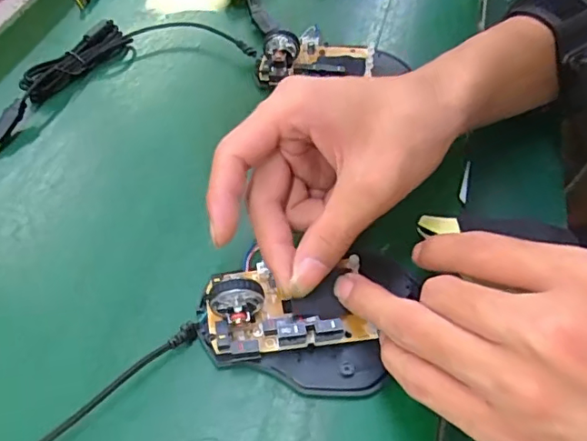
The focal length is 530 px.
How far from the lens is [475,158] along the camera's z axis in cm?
33.5

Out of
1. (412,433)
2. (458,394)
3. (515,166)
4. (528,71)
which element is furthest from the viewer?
(515,166)

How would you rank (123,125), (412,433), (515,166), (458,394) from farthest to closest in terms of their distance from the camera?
1. (123,125)
2. (515,166)
3. (412,433)
4. (458,394)

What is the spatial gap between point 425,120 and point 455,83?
0.028 metres

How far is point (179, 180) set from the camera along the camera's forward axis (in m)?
0.419

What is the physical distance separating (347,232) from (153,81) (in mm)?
235

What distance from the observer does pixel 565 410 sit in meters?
0.180

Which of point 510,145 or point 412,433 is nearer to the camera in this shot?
point 412,433

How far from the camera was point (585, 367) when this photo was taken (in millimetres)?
178

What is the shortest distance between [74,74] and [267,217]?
22.5cm

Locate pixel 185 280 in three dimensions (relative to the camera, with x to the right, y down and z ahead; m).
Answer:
(-0.090, 0.049, 0.434)

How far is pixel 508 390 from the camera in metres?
0.189

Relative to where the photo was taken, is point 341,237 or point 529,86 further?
point 529,86

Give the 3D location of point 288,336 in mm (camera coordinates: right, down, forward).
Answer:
(-4, 54, 255)

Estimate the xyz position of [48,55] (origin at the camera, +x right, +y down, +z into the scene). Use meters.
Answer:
(-0.208, -0.141, 0.421)

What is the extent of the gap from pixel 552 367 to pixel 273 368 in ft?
0.385

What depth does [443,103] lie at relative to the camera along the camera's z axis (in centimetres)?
26.1

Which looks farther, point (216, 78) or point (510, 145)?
point (216, 78)

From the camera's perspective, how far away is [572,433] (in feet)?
0.598

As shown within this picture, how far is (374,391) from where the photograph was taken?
249 mm

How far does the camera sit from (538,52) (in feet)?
1.000

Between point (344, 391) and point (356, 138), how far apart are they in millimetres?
114

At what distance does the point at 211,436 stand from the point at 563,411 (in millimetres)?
136
